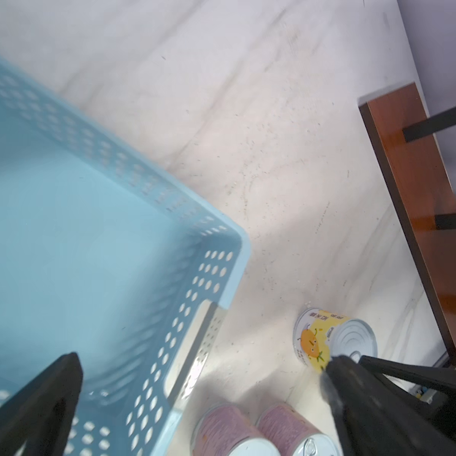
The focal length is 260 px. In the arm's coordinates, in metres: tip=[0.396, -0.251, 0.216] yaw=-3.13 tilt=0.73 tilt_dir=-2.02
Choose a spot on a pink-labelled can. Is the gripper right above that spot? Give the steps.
Pink-labelled can: pixel (224, 434)
Where the gripper would land: (140, 306)
Offset right in the picture ≈ 0.083 m
Offset up in the picture ≈ -0.115 m
Picture right, in the arm's axes = (cos(yaw), sin(yaw)) = (cos(-3.13), sin(-3.13)) = (-1.000, -0.012)
Picture up, in the arm's axes = (-sin(yaw), cos(yaw)) = (0.012, -1.000)
Move = offset right * picture right + offset up * picture up = 0.083 * (-1.000, -0.012) + (-0.115) * (0.012, -1.000) = (-0.084, 0.114) m
Goal = tip + move = (0.396, -0.251) + (-0.084, 0.114) = (0.312, -0.137) m
Distance to move = sqrt((-0.084)^2 + 0.114^2) = 0.142 m
Lined up (within 0.02 m)? 0.142 >= 0.02, so no
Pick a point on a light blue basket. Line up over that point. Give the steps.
Light blue basket: pixel (32, 247)
Where the gripper would land: (140, 306)
Offset right in the picture ≈ -0.100 m
Offset up in the picture ≈ 0.054 m
Picture right, in the arm's axes = (cos(yaw), sin(yaw)) = (cos(-3.13), sin(-3.13)) = (-1.000, -0.012)
Picture up, in the arm's axes = (-sin(yaw), cos(yaw)) = (0.012, -1.000)
Move = offset right * picture right + offset up * picture up = -0.100 * (-1.000, -0.012) + 0.054 * (0.012, -1.000) = (0.101, -0.053) m
Goal = tip + move = (0.396, -0.251) + (0.101, -0.053) = (0.497, -0.304) m
Distance to move = sqrt(0.101^2 + (-0.053)^2) = 0.114 m
Already lined up (within 0.02 m)? 0.114 >= 0.02, so no
